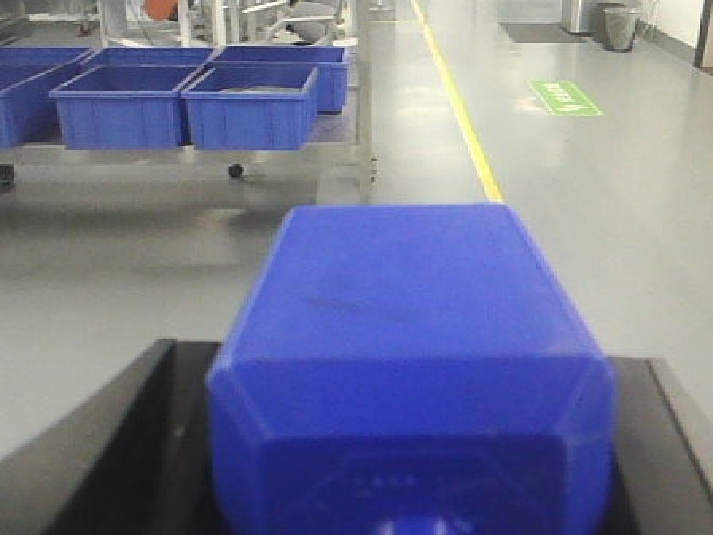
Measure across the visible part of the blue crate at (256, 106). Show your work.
Real span ≈ 36.8 cm
Edges: (187, 106), (315, 106)
Apparent span = 315 - 187 = 128 px
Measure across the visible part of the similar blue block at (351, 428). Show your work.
Real span ≈ 4.2 cm
Edges: (212, 428), (610, 428)
Apparent span = 610 - 212 = 398 px
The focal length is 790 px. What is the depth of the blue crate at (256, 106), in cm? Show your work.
Distance from the camera = focal length * real span / apparent span = 790 * 36.8 / 128 = 227.1 cm
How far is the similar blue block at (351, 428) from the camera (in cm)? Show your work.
Distance from the camera = focal length * real span / apparent span = 790 * 4.2 / 398 = 8.3 cm
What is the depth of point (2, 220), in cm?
277.5
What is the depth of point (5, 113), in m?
2.205
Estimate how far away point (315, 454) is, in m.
0.078
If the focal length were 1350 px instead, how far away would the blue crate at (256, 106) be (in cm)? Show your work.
Distance from the camera = focal length * real span / apparent span = 1350 * 36.8 / 128 = 388.1 cm
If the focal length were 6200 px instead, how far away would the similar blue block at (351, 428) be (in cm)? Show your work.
Distance from the camera = focal length * real span / apparent span = 6200 * 4.2 / 398 = 65.4 cm
